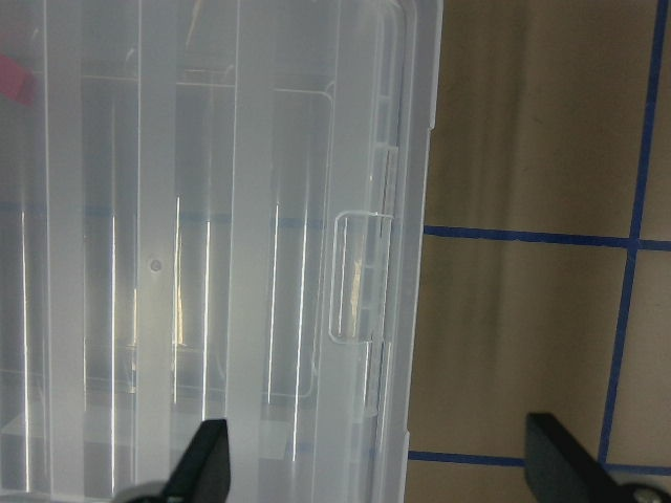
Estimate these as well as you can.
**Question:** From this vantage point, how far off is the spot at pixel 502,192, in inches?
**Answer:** 18.8 inches

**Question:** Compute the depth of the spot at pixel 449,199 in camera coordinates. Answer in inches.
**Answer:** 18.9 inches

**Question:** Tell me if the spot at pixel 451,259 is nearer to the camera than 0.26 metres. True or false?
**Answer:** false

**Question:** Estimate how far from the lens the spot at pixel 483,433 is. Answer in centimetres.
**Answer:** 50.8 centimetres

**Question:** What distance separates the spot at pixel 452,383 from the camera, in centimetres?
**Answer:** 50.3 centimetres

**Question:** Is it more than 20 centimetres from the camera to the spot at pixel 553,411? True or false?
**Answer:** true

